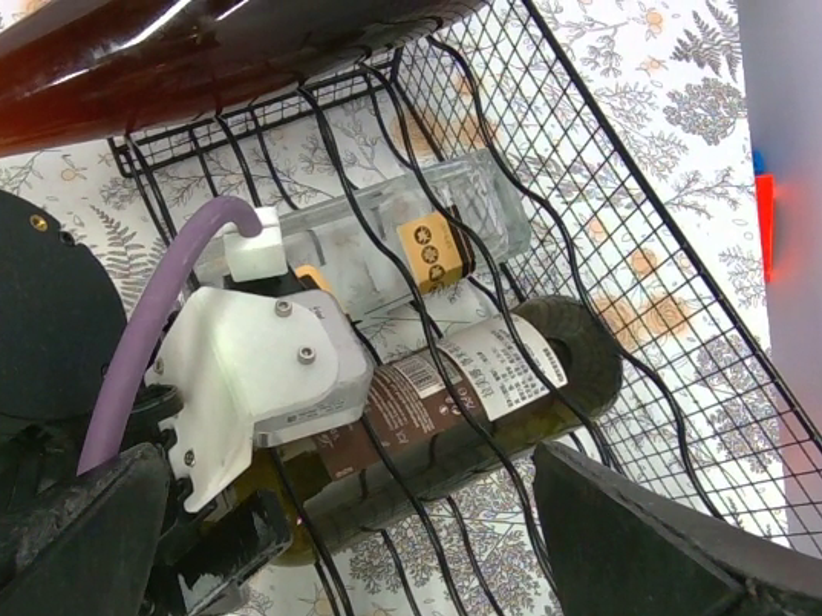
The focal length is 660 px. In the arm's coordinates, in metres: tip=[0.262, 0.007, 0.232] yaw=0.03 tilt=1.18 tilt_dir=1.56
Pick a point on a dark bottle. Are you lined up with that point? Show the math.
Dark bottle: at (342, 481)
Where the gripper would land if it went straight down: (313, 530)
Offset right in the picture ≈ 0.010 m
Offset up in the picture ≈ 0.015 m
Picture right, in the arm's axes = (cos(yaw), sin(yaw)) = (cos(0.03), sin(0.03)) = (1.000, 0.030)
Picture up, in the arm's axes = (-sin(yaw), cos(yaw)) = (-0.030, 1.000)
Move = offset right × picture right + offset up × picture up = 0.010 × (1.000, 0.030) + 0.015 × (-0.030, 1.000) = (0.010, 0.015) m
Target = tip + move = (0.262, 0.007) + (0.010, 0.015) = (0.272, 0.022) m
Distance to move = √(0.010² + 0.015²) = 0.018 m
Lined up (within 0.02 m)? 0.018 < 0.02, so yes
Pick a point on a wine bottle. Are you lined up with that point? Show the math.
Wine bottle: at (103, 68)
Where the gripper would land if it went straight down: (313, 530)
Offset right in the picture ≈ -0.089 m
Offset up in the picture ≈ 0.167 m
Picture right, in the arm's axes = (cos(yaw), sin(yaw)) = (cos(0.03), sin(0.03)) = (1.000, 0.030)
Picture up, in the arm's axes = (-sin(yaw), cos(yaw)) = (-0.030, 1.000)
Move = offset right × picture right + offset up × picture up = -0.089 × (1.000, 0.030) + 0.167 × (-0.030, 1.000) = (-0.094, 0.164) m
Target = tip + move = (0.262, 0.007) + (-0.094, 0.164) = (0.168, 0.171) m
Distance to move = √((-0.094)² + 0.164²) = 0.189 m
Lined up (within 0.02 m)? 0.189 ≥ 0.02, so no
